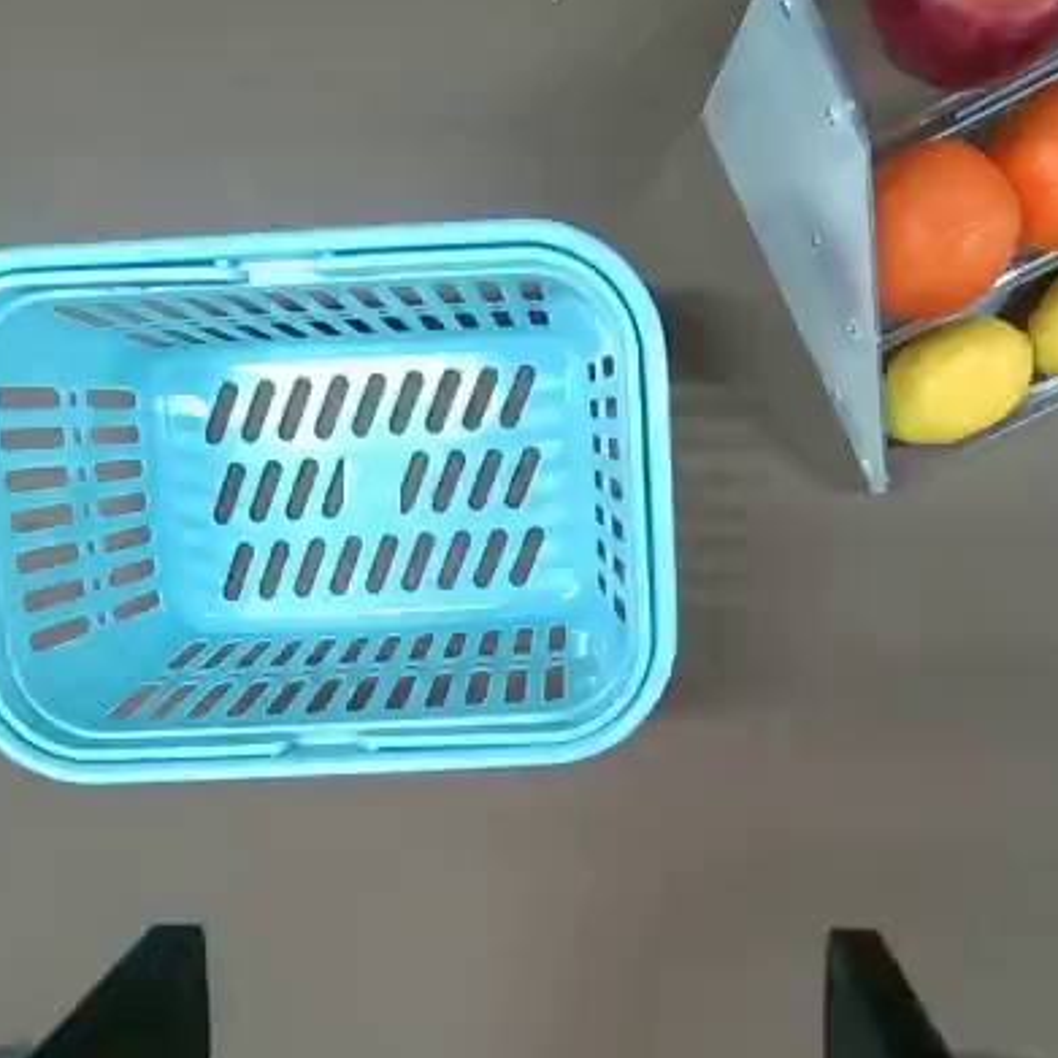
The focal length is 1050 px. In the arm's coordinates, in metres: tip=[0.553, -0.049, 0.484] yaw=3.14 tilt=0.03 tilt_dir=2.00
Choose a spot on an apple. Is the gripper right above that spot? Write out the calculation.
Apple: pixel (967, 9)
Spot straight below the gripper: (568, 567)
Error right in the image ≈ 0.139 m
Error up in the image ≈ 0.215 m
Image right, in the arm's axes = (cos(yaw), sin(yaw)) = (cos(3.14), sin(3.14)) = (-1.000, 0.002)
Image up, in the arm's axes = (-sin(yaw), cos(yaw)) = (-0.002, -1.000)
Move = error right × image right + error up × image up = 0.139 × (-1.000, 0.002) + 0.215 × (-0.002, -1.000) = (-0.139, -0.215) m
Goal = tip + move = (0.553, -0.049) + (-0.139, -0.215) = (0.414, -0.264) m
Distance to move = √((-0.139)² + (-0.215)²) = 0.256 m
Lined up (within 0.02 m)? 0.256 ≥ 0.02, so no
